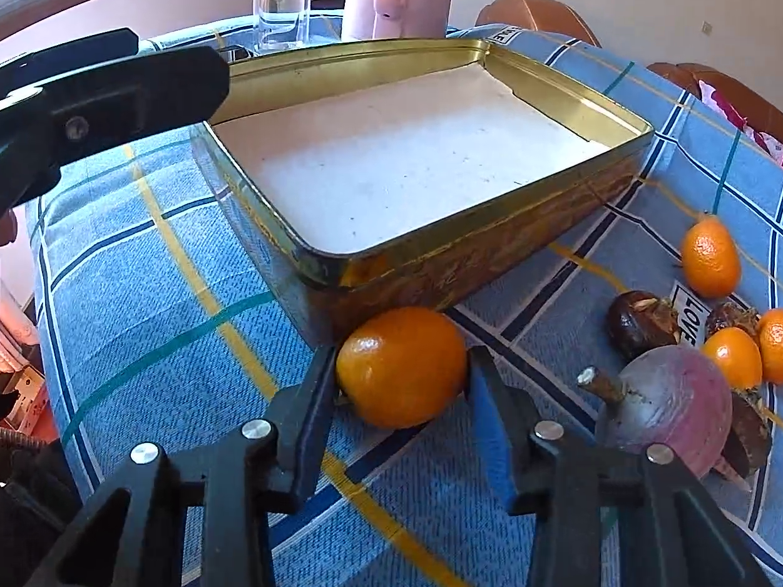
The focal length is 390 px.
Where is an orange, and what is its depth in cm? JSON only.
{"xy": [402, 367], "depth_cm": 10.1}
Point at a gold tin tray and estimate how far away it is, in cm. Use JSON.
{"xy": [434, 265], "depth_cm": 12.6}
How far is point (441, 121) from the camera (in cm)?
27.4
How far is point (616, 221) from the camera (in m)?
0.22
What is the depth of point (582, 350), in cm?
14.7
